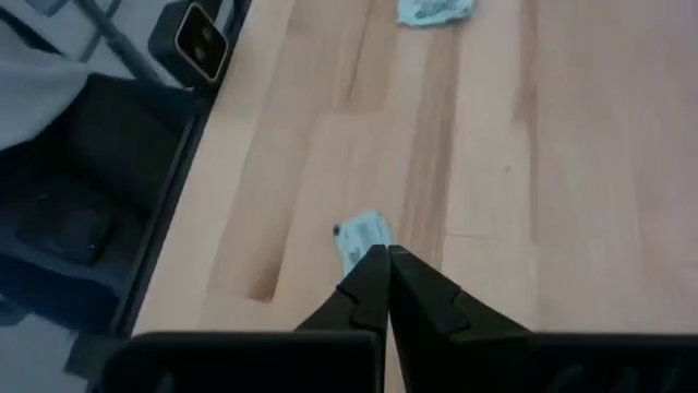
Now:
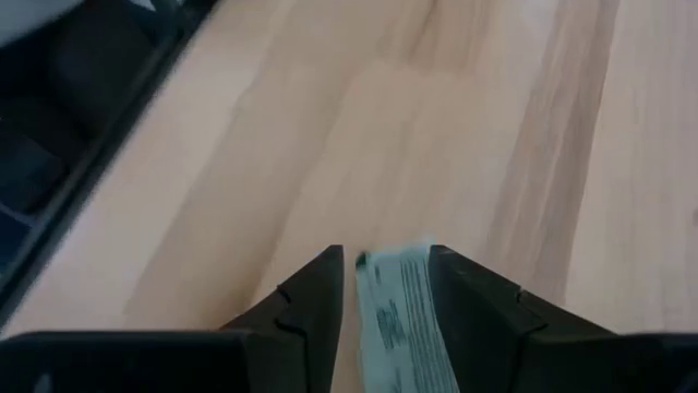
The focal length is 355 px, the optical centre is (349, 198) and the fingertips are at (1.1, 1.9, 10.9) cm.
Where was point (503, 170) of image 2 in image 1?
[407, 164]
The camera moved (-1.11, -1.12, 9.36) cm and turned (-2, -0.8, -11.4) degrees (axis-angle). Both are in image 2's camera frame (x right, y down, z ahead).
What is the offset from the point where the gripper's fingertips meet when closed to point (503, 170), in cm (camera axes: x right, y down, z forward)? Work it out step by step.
Match in image 1: (407, 164)
Lens distortion: small
Corrected for the turn = (407, 164) rotated by (2, 0.8, 11.4) degrees = (419, 164)
Parallax in x = 419 - 503 = -84 px
Pixels from centre = 419 - 349 = 70 px
Depth = (focal length * move right - pixels from centre * move ahead) / parallax = (355 * (-1.11) - 70 * 9.36) / (-84) = (-394.05 - 655.2) / (-84) = -1049.25 / (-84) = 12.5 cm
Right of the camera = (x - centre x) * depth / focal length = (503 - 349) * 12.5 / 355 = 5.4 cm
Down from the camera = (y - centre y) * depth / focal length = (170 - 198) * 12.5 / 355 = -1.0 cm
From the fingertips = (right, down, depth) - fingertips = (5.4, -1.0, 12.5) - (1.1, 1.9, 10.9) = (4.3, -2.9, 1.6) cm
Would closing now pinch that exact spot? no
